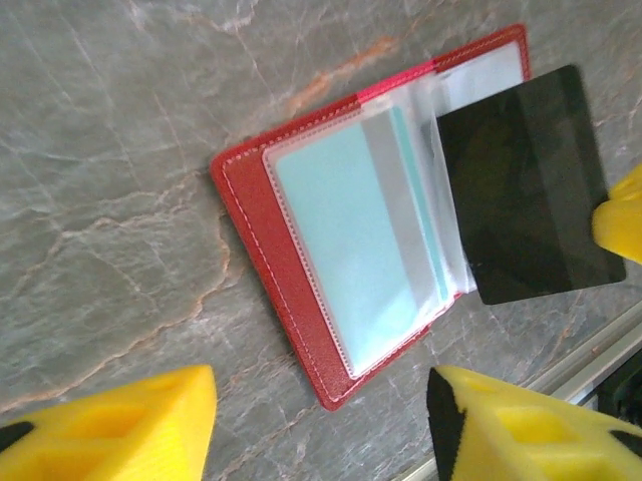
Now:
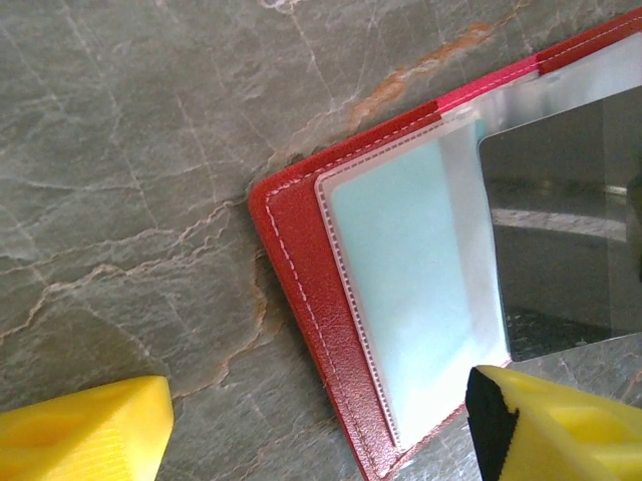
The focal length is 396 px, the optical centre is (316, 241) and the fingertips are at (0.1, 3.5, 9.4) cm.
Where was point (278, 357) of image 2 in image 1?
[242, 298]
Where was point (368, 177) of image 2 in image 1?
[305, 152]
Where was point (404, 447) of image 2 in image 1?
[355, 378]
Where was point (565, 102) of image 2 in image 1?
[463, 94]
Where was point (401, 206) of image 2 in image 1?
[334, 175]
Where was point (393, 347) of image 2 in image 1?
[339, 291]
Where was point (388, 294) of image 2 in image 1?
[331, 246]
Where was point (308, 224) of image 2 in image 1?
[259, 188]
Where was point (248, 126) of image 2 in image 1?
[208, 115]
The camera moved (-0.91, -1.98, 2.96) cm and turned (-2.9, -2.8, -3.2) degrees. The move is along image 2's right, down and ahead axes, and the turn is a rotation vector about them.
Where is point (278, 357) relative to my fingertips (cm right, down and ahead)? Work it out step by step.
Match in image 1: (242, 298)
Lens distortion: small
Corrected for the turn = (242, 298) rotated by (2.9, 2.8, 3.2) degrees = (260, 274)
Shift in y = 274 − 357 = -83 px
Pixels from centre = 274 − 241 = 33 px
Depth = (focal length × move down − pixels from centre × move ahead) ÷ shift = (396 × (-1.98) − 33 × 2.96) ÷ (-83) = (-784.08 − 97.68) ÷ (-83) = -881.76 ÷ (-83) = 10.6 cm
Right of the camera = (x − centre x) × depth ÷ focal length = (278 − 316) × 10.6 ÷ 396 = -1.0 cm
Down from the camera = (y − centre y) × depth ÷ focal length = (357 − 241) × 10.6 ÷ 396 = 3.1 cm
From the fingertips = (right, down, depth) − fingertips = (-1.0, 3.1, 10.6) − (0.1, 3.5, 9.4) = (-1.1, -0.4, 1.2) cm
Between the fingers? maybe
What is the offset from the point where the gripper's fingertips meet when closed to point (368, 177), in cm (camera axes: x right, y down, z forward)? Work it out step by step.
Match in image 1: (305, 152)
Lens distortion: small
Corrected for the turn = (305, 152) rotated by (2.9, 2.8, 3.2) degrees = (330, 131)
Shift in y = 131 − 177 = -46 px
Pixels from centre = 131 − 241 = -110 px
Depth = (focal length × move down − pixels from centre × move ahead) ÷ shift = (396 × (-1.98) − (-110) × 2.96) ÷ (-46) = (-784.08 − (-325.6)) ÷ (-46) = -458.48 ÷ (-46) = 10.0 cm
Right of the camera = (x − centre x) × depth ÷ focal length = (368 − 316) × 10.0 ÷ 396 = 1.3 cm
Down from the camera = (y − centre y) × depth ÷ focal length = (177 − 241) × 10.0 ÷ 396 = -1.6 cm
From the fingertips = (right, down, depth) − fingertips = (1.3, -1.6, 10.0) − (0.1, 3.5, 9.4) = (1.2, -5.1, 0.6) cm
Between the fingers? no
